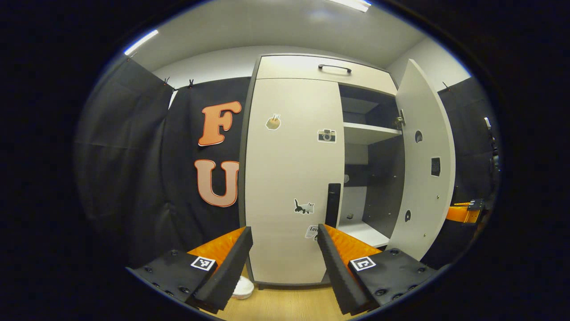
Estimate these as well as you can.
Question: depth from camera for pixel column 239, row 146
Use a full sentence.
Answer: The distance from the camera to pixel column 239, row 146 is 766 mm.

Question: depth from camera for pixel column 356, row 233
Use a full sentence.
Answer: The distance from the camera to pixel column 356, row 233 is 467 mm.

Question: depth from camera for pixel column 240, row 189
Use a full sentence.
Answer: The distance from the camera to pixel column 240, row 189 is 348 mm.

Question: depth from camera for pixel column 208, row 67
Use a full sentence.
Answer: The distance from the camera to pixel column 208, row 67 is 1333 mm.

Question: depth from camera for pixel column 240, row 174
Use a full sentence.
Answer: The distance from the camera to pixel column 240, row 174 is 351 mm.

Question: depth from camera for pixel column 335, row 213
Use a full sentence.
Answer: The distance from the camera to pixel column 335, row 213 is 309 mm.

